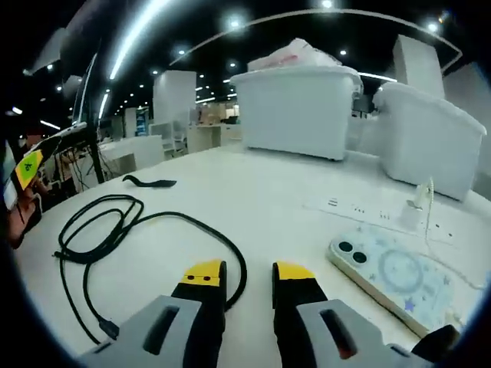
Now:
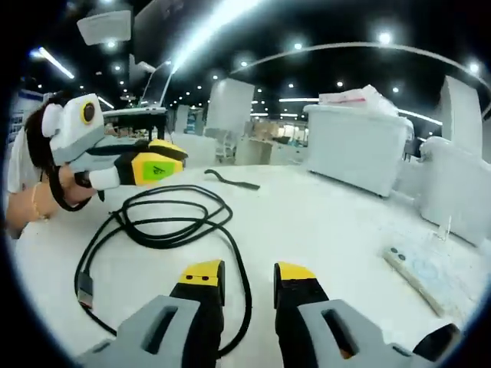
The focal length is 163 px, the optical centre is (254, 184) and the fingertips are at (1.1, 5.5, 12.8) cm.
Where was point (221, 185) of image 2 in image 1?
[137, 189]
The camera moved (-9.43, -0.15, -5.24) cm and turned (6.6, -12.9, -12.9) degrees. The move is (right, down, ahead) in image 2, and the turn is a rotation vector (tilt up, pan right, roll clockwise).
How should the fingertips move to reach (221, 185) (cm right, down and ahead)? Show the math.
In image 1: (137, 189)
Lens distortion: too large to triangulate
Estimated depth: about 35.3 cm
Right of the camera = (x - centre x) * depth / focal length = (221 - 254) * 35.3 / 163 = -7.1 cm
Down from the camera = (y - centre y) * depth / focal length = (185 - 184) * 35.3 / 163 = 0.2 cm
Offset = (right, down, depth) - fingertips = (-7.1, 0.2, 35.3) - (1.1, 5.5, 12.8) = (-8.2, -5.3, 22.5) cm
Between the fingers? no
